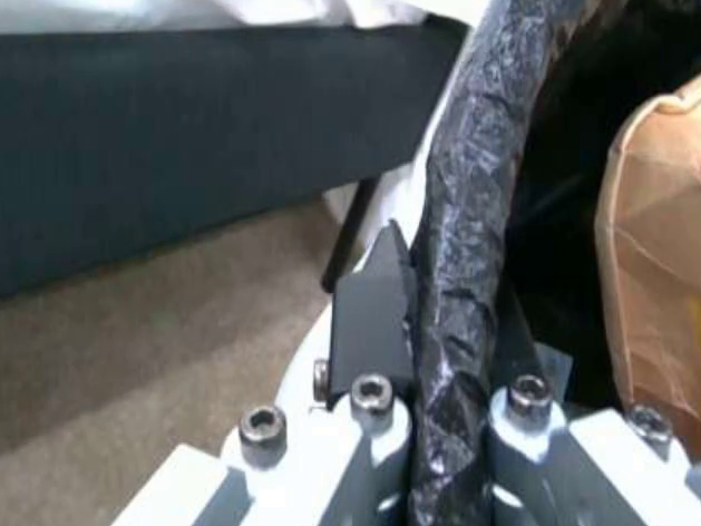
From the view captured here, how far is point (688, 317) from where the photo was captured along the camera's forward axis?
0.467ft

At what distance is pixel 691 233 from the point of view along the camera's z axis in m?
0.138

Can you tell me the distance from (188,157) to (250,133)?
0.054m

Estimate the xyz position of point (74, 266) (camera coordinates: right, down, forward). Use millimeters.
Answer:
(-201, 2, 401)

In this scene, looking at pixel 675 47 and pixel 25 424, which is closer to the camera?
pixel 675 47

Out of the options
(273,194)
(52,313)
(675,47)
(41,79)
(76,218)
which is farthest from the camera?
(52,313)

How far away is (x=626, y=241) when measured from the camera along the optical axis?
0.473 ft

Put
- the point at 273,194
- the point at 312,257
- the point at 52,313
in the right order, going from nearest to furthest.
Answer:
1. the point at 273,194
2. the point at 52,313
3. the point at 312,257

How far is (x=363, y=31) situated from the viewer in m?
0.470

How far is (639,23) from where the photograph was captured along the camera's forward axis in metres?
0.157

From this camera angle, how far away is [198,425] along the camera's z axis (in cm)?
59.8

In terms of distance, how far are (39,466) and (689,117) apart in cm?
55.7

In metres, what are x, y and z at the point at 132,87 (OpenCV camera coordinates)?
(-0.140, -0.084, 0.351)

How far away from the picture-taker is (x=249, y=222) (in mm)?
800

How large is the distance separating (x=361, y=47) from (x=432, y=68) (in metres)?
0.132

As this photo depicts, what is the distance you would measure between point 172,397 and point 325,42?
34.1 cm

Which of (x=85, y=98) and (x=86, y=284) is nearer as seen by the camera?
(x=85, y=98)

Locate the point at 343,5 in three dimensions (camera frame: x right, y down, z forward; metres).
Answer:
(-0.005, -0.150, 0.420)

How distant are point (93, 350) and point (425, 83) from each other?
1.386ft

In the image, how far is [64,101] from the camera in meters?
0.326

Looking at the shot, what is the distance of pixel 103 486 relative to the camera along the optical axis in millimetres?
525

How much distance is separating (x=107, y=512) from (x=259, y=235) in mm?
362

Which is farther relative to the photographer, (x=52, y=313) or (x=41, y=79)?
(x=52, y=313)
